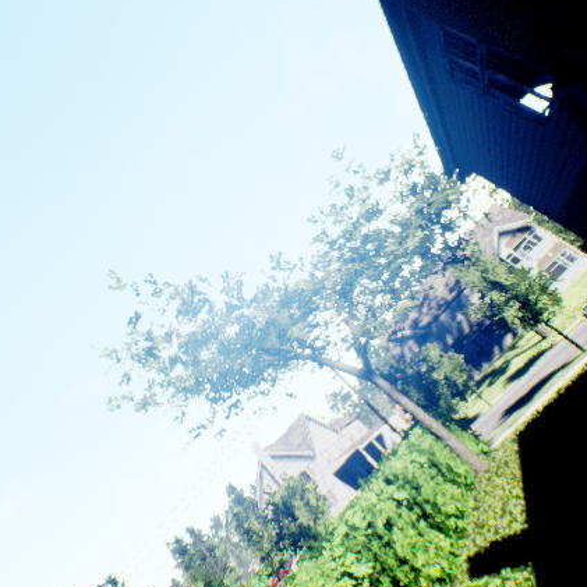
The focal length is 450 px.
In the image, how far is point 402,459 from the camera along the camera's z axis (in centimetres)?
1504

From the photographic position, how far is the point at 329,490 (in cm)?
5406

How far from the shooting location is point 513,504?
1150cm

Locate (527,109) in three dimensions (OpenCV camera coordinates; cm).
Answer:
(412, -335, 854)

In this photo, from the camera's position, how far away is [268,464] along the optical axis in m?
56.5

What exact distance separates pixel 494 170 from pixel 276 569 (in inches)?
1572

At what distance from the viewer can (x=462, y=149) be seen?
13045mm

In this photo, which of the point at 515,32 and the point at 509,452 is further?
the point at 509,452

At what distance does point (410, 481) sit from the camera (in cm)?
1333

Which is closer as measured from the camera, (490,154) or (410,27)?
(410,27)

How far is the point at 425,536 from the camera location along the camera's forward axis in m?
11.3

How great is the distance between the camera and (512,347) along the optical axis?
46681 mm

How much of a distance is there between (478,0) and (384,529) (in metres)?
9.82

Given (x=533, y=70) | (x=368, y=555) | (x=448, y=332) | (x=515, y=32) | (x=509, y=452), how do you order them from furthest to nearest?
(x=448, y=332)
(x=509, y=452)
(x=533, y=70)
(x=368, y=555)
(x=515, y=32)

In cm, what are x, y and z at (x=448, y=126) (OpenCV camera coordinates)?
(383, -432, 1183)

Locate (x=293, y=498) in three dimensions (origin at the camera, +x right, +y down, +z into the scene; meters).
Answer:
(-0.28, 13.44, 30.53)

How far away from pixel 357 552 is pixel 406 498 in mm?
3533

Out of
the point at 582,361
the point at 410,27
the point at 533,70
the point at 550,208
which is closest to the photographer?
the point at 410,27

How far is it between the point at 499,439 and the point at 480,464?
6730mm

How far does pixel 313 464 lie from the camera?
55.0m

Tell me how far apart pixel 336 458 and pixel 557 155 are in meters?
52.1

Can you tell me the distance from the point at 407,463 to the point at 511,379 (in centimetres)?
2764

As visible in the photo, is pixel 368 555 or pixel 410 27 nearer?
pixel 410 27
